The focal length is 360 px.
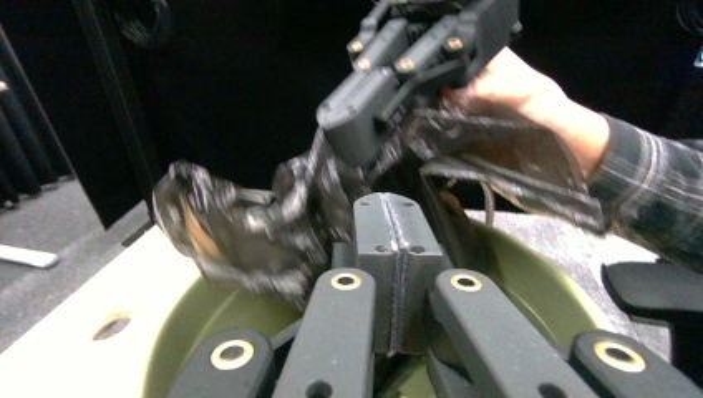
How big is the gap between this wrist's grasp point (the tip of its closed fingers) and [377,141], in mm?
44

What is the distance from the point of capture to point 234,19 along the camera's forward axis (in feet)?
4.168

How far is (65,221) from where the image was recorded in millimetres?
1801

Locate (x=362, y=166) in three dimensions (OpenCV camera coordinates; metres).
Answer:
(0.004, -0.013, 0.142)

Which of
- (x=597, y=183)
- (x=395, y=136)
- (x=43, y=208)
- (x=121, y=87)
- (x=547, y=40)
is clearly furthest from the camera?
(x=43, y=208)

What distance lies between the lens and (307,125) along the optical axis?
1435 mm

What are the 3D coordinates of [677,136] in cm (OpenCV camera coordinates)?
(100.6, -19.3, 110.4)

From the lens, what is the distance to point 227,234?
0.453 ft

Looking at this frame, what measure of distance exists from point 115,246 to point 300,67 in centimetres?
115.8

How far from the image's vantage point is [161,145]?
1641 mm

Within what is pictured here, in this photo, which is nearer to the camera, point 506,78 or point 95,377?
point 506,78

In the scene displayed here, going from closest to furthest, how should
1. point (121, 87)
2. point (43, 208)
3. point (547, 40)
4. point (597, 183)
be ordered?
point (597, 183)
point (547, 40)
point (121, 87)
point (43, 208)

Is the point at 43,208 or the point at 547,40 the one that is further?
the point at 43,208

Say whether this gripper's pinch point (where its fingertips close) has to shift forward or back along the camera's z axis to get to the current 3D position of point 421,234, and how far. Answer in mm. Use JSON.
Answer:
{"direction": "back", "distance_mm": 23}

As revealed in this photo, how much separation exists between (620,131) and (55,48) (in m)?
1.547

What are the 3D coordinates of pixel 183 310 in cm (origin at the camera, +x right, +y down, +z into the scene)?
(-8.8, 5.8, 18.6)

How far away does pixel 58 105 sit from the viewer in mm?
1202

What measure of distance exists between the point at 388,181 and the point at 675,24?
1.323 metres

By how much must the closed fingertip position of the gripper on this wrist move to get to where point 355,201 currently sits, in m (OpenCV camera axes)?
(-0.008, -0.007, 0.024)

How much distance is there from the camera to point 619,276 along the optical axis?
0.455 m

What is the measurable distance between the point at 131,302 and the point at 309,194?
433 mm

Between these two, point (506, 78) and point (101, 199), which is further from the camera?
point (101, 199)

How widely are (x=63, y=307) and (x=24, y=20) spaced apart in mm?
1114

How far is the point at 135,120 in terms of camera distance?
140.4 centimetres

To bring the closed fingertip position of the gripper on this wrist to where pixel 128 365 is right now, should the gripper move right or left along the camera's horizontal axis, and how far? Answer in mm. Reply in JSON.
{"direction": "left", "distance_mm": 242}

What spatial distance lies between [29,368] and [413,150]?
0.467m

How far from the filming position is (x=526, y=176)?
15.8cm
